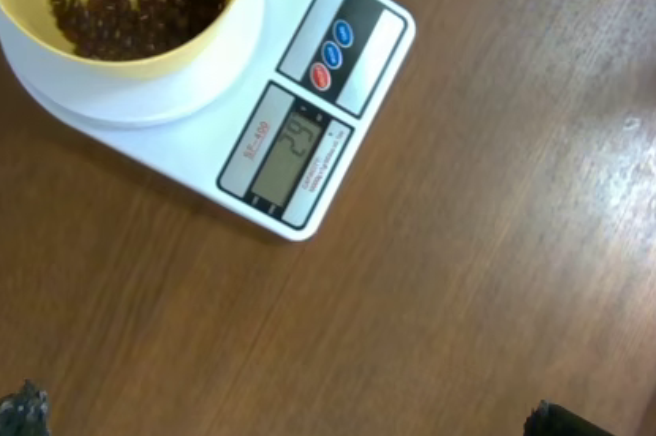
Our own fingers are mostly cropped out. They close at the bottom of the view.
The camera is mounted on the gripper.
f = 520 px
- With a tolerance of 10 mm, is the gripper pointed at the scale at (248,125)? Answer in JSON.
- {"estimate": false}
